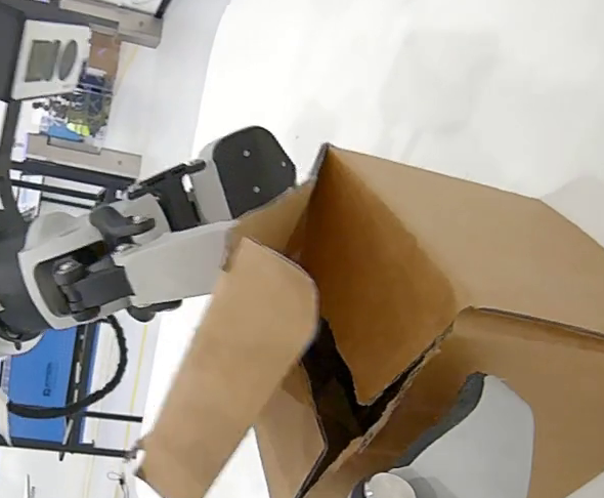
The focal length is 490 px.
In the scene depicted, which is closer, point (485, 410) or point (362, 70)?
point (485, 410)

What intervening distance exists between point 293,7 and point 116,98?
472.5 cm

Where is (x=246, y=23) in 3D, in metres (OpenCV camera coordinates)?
(-0.058, -0.214, 0.515)

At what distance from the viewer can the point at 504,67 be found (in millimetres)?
224

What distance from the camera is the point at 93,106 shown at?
14.713ft

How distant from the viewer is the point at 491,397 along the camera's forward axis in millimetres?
100

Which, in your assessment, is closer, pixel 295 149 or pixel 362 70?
pixel 362 70

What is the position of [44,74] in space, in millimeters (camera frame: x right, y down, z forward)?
(-109, -76, 203)

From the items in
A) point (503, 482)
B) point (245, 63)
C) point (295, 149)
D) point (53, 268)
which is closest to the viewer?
point (503, 482)

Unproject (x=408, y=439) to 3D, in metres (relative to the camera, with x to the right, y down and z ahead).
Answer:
(0.025, 0.046, 0.125)

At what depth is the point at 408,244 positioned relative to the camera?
122 millimetres

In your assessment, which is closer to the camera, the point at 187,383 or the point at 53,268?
the point at 187,383

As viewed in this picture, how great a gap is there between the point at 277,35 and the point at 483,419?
15.81 inches

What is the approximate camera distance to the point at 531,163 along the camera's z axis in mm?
203

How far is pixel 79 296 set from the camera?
0.644ft

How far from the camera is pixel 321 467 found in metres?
0.134

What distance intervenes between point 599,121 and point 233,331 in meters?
0.136

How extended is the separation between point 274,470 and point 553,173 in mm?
134

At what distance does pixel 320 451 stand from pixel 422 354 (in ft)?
0.145

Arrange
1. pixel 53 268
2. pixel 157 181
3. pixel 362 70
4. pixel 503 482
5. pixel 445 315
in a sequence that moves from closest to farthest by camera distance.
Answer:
pixel 503 482 < pixel 445 315 < pixel 53 268 < pixel 157 181 < pixel 362 70

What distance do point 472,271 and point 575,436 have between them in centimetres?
5.9

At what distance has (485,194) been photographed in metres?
0.169

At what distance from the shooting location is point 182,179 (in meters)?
0.244
